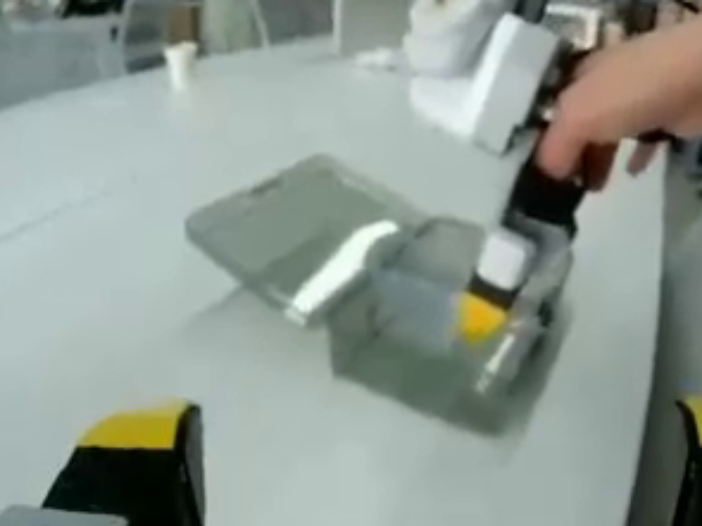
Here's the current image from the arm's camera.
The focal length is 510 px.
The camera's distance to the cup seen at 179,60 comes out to 1001 millimeters.
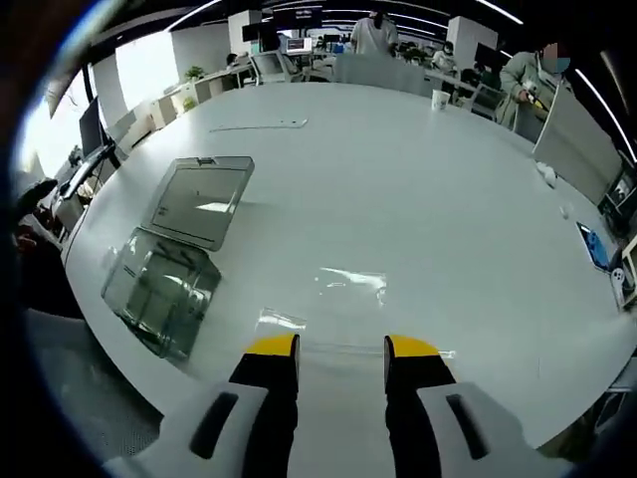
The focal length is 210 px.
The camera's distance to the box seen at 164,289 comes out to 154 millimeters.
